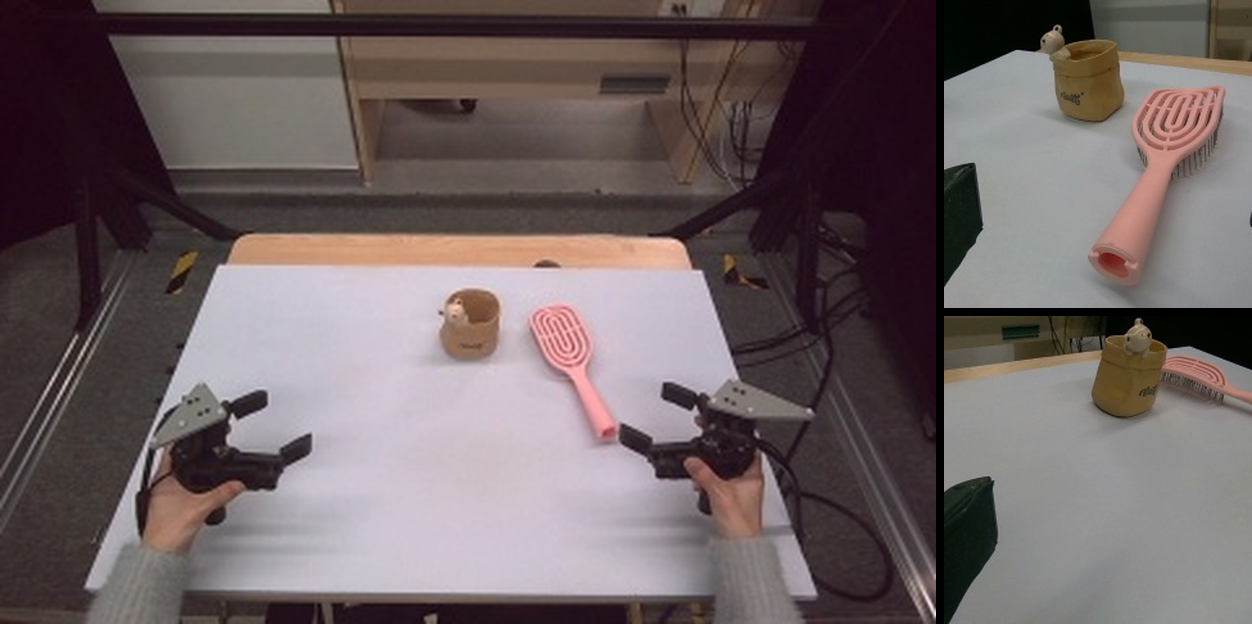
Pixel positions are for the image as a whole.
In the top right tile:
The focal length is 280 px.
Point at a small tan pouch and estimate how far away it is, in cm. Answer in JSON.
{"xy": [1088, 80], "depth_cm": 30.2}
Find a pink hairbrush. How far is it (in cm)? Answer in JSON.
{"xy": [1167, 159], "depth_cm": 21.5}
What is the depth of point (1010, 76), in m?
0.55
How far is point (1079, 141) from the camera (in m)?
0.31
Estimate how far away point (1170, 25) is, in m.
1.41
